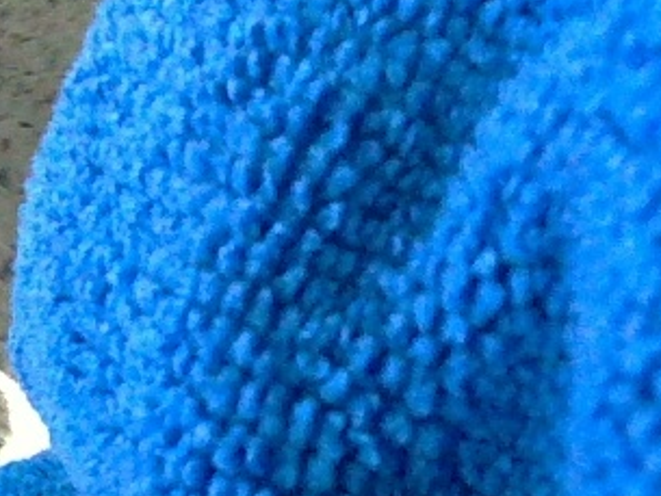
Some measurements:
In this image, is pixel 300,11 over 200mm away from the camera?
no

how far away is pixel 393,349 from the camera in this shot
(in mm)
It's about 61mm away.

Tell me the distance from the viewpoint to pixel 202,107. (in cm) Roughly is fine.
It's roughly 7cm from the lens.

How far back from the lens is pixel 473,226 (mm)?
Roughly 60mm.

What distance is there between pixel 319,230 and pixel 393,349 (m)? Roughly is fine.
Best guess: 0.01m.

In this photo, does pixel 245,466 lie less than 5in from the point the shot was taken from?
yes

